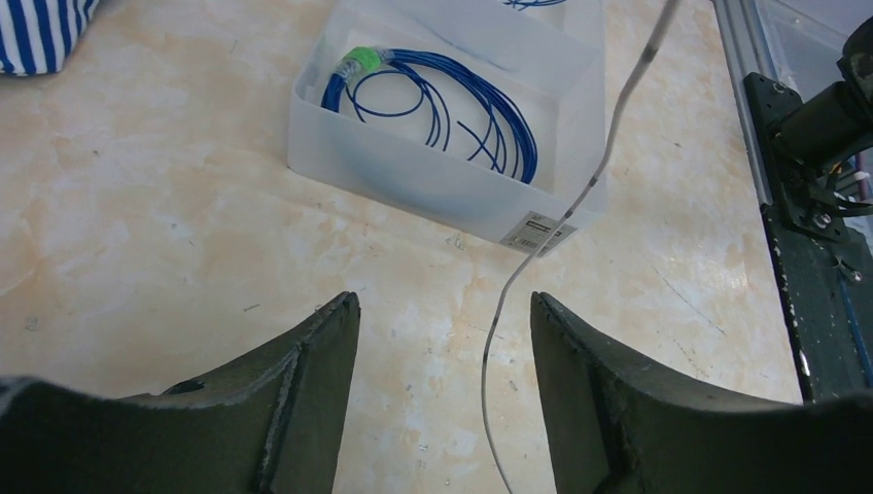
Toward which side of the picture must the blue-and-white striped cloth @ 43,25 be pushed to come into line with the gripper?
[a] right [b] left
a
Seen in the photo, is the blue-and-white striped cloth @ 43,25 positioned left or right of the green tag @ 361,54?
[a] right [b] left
b
